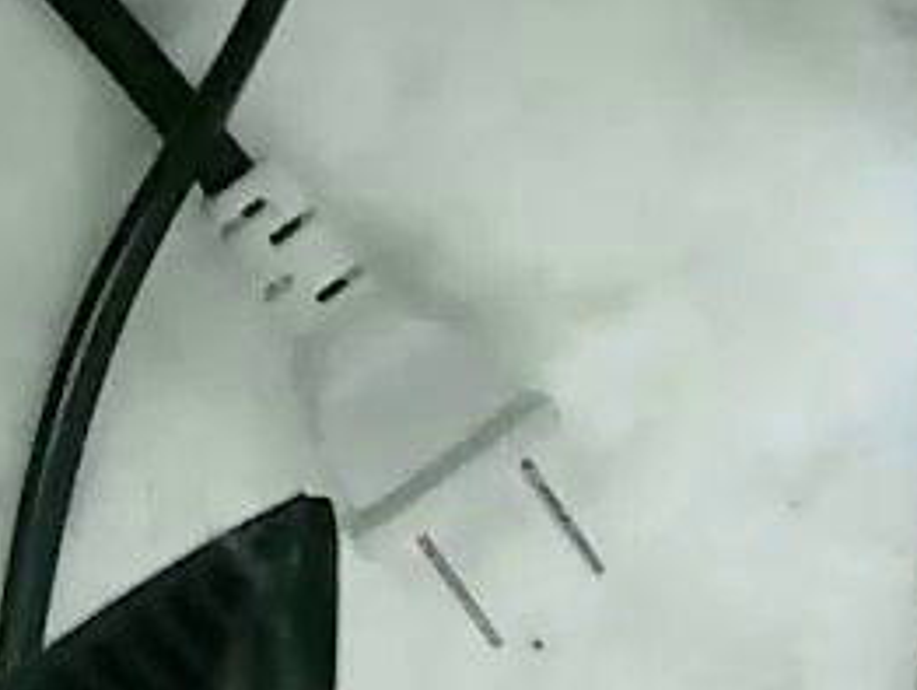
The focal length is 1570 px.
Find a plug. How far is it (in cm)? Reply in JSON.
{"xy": [428, 429], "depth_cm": 15.0}
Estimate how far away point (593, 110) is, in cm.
15.6
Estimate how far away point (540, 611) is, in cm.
16.3
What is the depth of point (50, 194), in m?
0.151
